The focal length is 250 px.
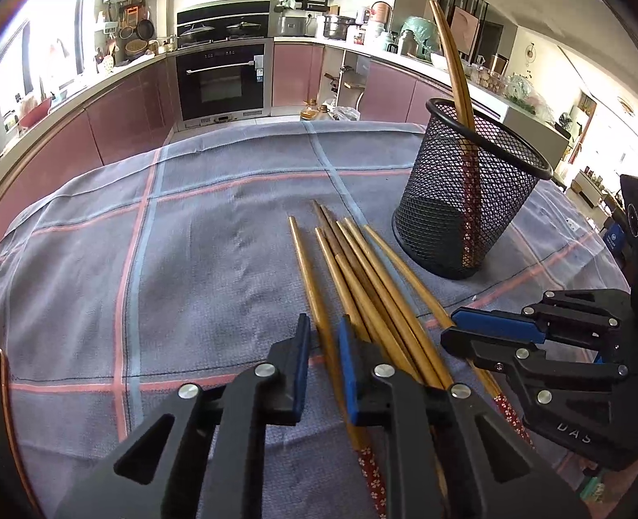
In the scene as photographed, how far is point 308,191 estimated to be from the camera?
7.73 inches

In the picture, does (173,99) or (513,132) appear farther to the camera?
(173,99)

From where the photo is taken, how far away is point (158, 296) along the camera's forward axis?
12.5 cm

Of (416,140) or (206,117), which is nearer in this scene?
(416,140)

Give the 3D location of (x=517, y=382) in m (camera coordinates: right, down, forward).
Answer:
(0.088, 0.055, 0.075)

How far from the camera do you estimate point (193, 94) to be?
1.60m

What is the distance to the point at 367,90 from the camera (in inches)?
42.99

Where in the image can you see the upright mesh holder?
[463,208]

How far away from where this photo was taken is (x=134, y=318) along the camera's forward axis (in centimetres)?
11.4

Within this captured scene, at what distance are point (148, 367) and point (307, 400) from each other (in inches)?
3.30

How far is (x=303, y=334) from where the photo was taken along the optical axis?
0.347ft

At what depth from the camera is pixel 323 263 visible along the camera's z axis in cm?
15.5

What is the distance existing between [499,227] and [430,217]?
0.05 metres

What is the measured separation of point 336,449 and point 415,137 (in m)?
0.33

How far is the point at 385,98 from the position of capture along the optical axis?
966mm

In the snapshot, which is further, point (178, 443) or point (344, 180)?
point (344, 180)

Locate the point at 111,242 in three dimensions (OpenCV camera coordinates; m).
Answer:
(-0.161, -0.013, 0.145)

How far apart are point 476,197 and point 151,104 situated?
195.6 centimetres
